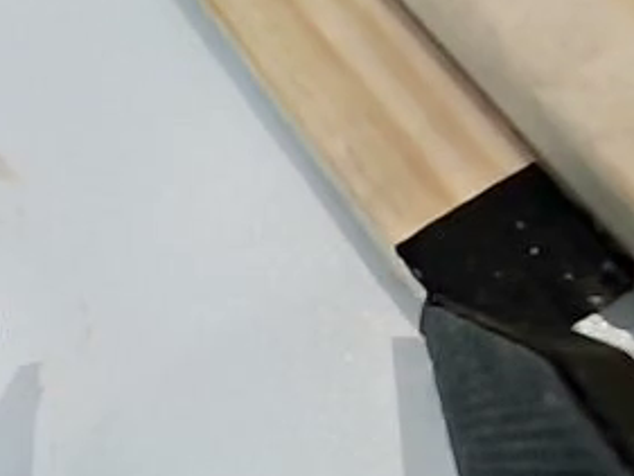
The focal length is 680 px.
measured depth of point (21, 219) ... 12.9 cm.
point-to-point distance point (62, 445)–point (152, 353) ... 2.3 cm.
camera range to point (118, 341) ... 12.0 cm.
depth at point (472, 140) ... 11.6 cm.
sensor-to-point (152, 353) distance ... 11.9 cm.
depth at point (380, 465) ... 10.9 cm.
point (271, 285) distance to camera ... 12.1 cm.
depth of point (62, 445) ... 11.4 cm.
